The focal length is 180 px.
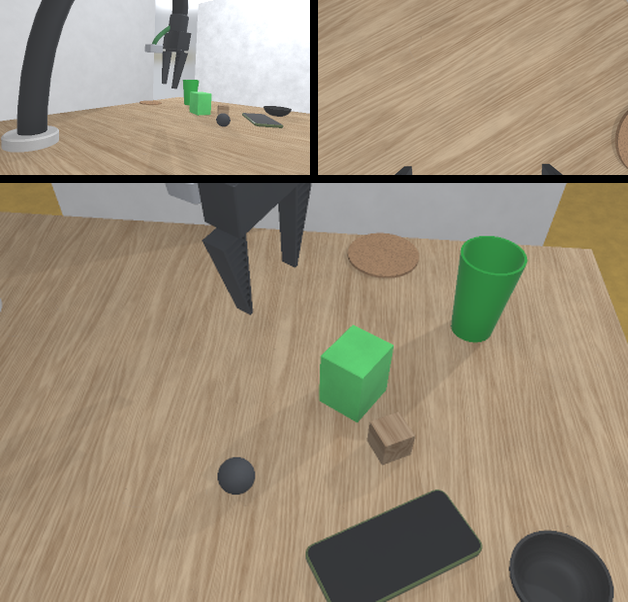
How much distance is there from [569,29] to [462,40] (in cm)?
12.5

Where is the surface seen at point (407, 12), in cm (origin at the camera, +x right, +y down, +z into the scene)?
(-6.7, -7.7, 18.1)

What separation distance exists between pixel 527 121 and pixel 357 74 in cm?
18.8

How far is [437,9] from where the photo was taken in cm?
18.4

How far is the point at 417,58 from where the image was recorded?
18.5 cm

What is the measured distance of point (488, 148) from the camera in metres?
0.198

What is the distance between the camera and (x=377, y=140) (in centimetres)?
18.6

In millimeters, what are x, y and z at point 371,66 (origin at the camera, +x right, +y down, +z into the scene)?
(-104, -22, 181)

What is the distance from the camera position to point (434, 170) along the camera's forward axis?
194 millimetres

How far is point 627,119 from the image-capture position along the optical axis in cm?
20.9

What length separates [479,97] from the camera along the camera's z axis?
7.63 inches

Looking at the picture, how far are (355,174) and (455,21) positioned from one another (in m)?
0.192

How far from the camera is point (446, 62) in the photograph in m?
0.188

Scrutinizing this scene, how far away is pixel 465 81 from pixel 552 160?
13.8 cm

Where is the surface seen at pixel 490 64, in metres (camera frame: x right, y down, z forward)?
(0.020, -0.026, 0.193)

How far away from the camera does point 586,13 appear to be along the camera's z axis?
0.200 meters

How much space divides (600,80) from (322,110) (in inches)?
12.05

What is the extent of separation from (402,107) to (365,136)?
0.047 m
